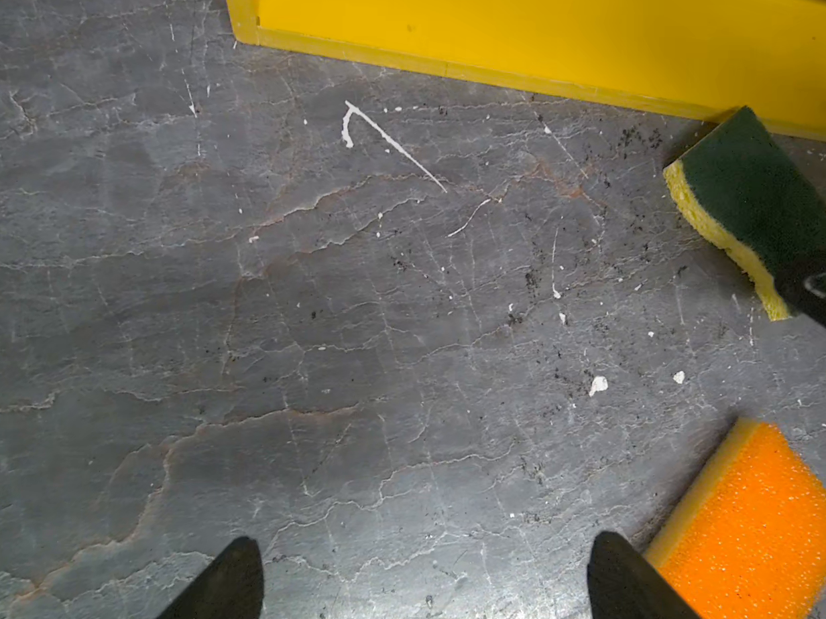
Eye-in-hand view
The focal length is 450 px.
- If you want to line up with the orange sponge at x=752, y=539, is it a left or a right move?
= right
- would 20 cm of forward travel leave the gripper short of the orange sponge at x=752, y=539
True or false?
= False.
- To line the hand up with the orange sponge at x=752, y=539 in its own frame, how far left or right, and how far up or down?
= 16.2 cm right; 10.6 cm down.
